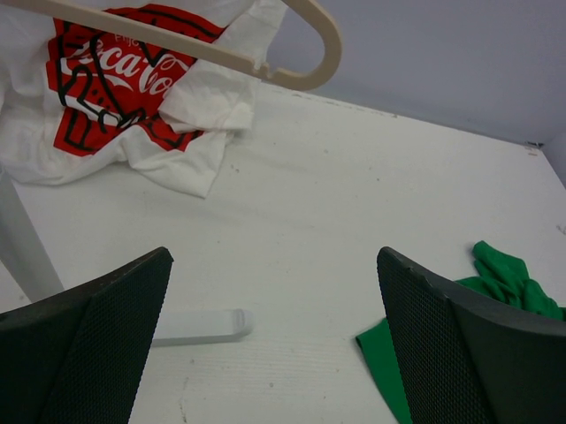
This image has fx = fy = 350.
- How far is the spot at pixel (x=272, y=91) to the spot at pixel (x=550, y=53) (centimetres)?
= 58.9
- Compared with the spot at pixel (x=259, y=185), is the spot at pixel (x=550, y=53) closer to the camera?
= No
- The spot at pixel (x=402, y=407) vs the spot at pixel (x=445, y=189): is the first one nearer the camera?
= Yes
